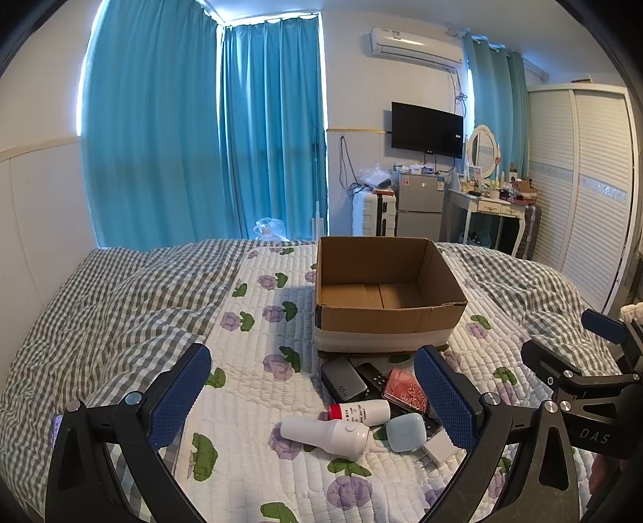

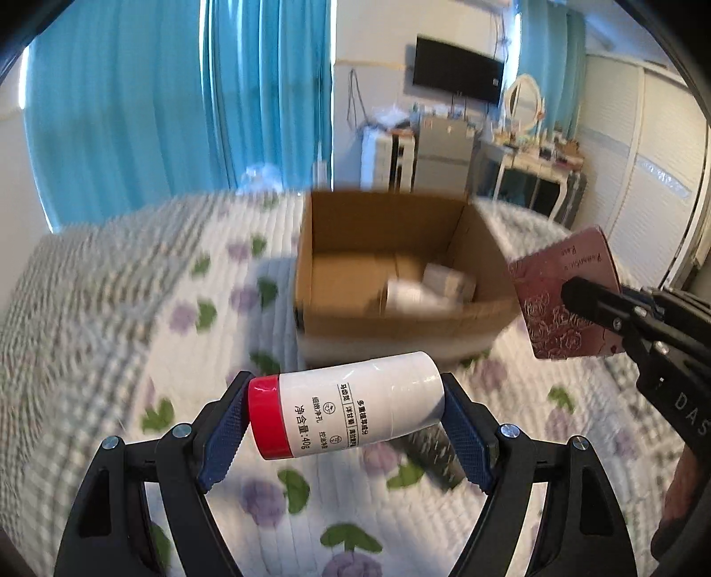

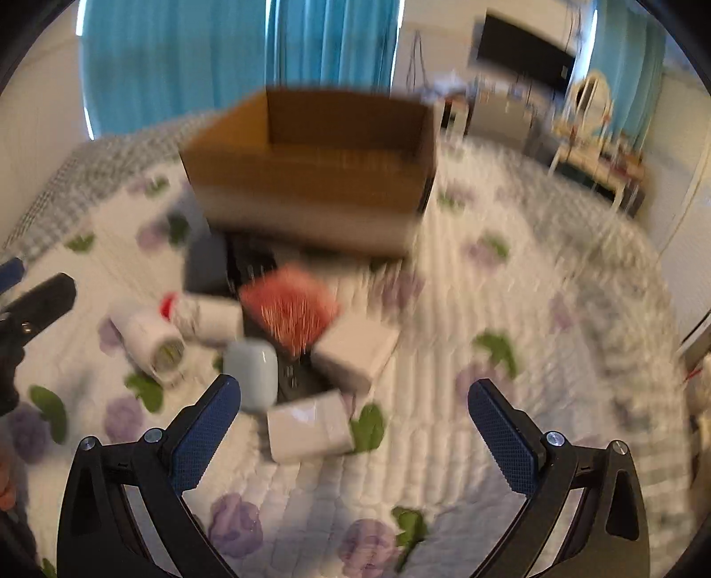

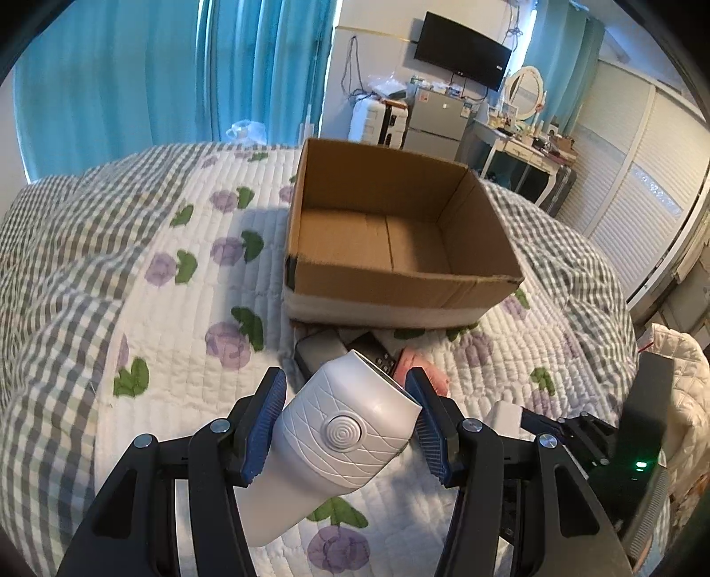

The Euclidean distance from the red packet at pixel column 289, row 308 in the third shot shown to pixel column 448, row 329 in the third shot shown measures 13 cm.
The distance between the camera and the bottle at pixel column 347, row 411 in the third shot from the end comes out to 9 cm.
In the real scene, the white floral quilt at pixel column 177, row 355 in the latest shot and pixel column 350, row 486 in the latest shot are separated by 19 cm, point to point.
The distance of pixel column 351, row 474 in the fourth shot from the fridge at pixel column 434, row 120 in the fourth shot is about 189 cm.
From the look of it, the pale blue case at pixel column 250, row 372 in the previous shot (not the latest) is 17 cm from the camera.
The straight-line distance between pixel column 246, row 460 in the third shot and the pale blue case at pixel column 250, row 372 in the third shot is 6 cm.
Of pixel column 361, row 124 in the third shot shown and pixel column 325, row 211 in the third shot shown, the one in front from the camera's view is pixel column 325, row 211 in the third shot shown.
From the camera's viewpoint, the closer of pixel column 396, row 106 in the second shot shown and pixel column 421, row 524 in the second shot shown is pixel column 421, row 524 in the second shot shown.
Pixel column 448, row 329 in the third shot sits 21 cm from the camera.
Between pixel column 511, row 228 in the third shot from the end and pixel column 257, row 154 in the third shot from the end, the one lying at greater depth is pixel column 257, row 154 in the third shot from the end.
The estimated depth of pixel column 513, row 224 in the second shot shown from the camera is 48 cm.
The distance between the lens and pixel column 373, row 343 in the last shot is 27 cm.
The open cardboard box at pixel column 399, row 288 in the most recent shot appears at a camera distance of 21 cm.
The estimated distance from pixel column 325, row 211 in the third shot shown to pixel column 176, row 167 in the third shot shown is 29 cm.
